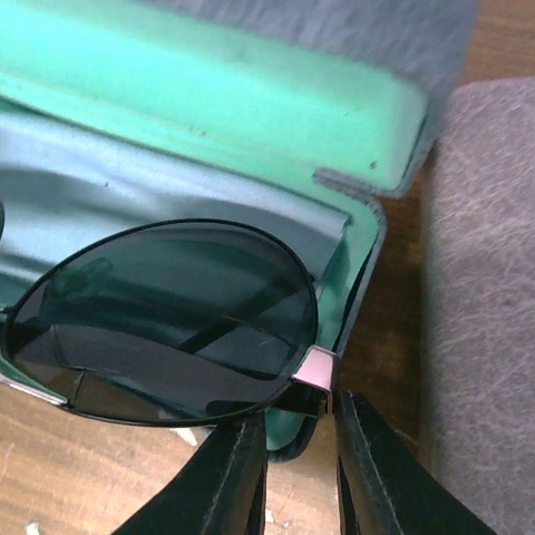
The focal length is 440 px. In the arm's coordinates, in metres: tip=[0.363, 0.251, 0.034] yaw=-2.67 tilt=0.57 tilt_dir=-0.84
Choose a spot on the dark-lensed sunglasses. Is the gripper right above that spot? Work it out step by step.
Dark-lensed sunglasses: at (164, 312)
Going straight down, the gripper lands at: (301, 419)
Gap right in the image ≈ -0.029 m
Gap up in the image ≈ 0.024 m
Image right, in the arm's axes = (cos(yaw), sin(yaw)) = (cos(-2.67), sin(-2.67)) = (-0.891, -0.454)
Image up, in the arm's axes = (-sin(yaw), cos(yaw)) = (0.454, -0.891)
Move = gap right · image right + gap up · image up = -0.029 · (-0.891, -0.454) + 0.024 · (0.454, -0.891) = (0.037, -0.008) m
Target = tip + move = (0.363, 0.251) + (0.037, -0.008) = (0.400, 0.243) m
Distance to move = √(0.037² + (-0.008)²) = 0.038 m
Lined up (within 0.02 m)? 0.038 ≥ 0.02, so no
